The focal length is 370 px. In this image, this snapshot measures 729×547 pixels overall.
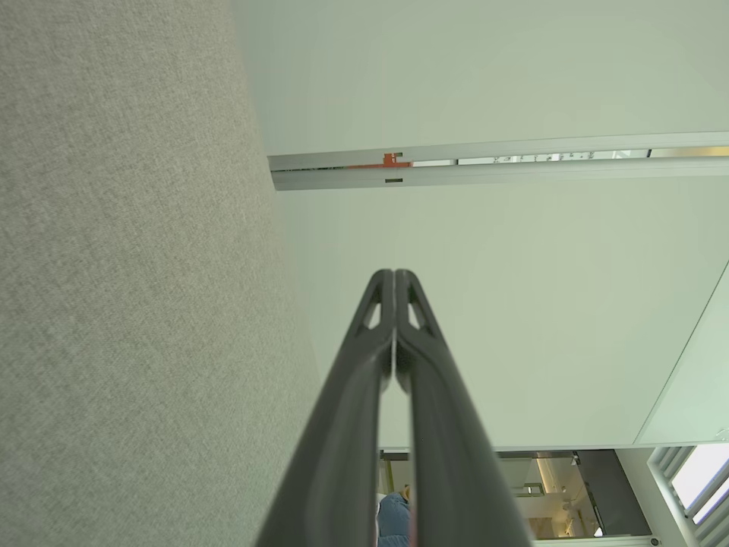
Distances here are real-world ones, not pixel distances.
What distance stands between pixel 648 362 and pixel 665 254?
0.34m

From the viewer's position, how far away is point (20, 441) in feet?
0.47

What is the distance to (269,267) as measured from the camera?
379mm

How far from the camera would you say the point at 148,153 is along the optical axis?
8.20 inches

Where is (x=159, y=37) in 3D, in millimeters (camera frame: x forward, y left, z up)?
(219, 124, 143)

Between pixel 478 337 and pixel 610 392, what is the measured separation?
1.489 ft

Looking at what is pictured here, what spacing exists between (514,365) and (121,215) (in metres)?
1.02

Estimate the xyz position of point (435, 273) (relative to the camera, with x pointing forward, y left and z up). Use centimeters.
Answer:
(84.9, -16.7, 0.2)

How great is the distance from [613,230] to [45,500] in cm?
91.7

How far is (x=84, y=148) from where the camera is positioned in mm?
168

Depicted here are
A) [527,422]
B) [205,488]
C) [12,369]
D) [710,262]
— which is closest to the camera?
[12,369]

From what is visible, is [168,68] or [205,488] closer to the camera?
[168,68]

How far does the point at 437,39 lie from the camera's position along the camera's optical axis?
58.5 cm

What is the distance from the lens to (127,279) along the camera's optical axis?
194mm

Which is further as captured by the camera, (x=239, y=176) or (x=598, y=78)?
(x=598, y=78)

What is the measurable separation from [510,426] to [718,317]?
0.64 m

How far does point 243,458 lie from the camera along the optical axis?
0.31 meters

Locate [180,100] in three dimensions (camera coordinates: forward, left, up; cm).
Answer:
(23.8, 11.8, 11.2)

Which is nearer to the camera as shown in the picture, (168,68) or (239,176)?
(168,68)

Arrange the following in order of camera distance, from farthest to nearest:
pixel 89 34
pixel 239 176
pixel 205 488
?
1. pixel 239 176
2. pixel 205 488
3. pixel 89 34

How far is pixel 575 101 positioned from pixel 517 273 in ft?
1.23

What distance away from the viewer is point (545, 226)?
30.08 inches

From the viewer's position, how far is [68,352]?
0.16 m
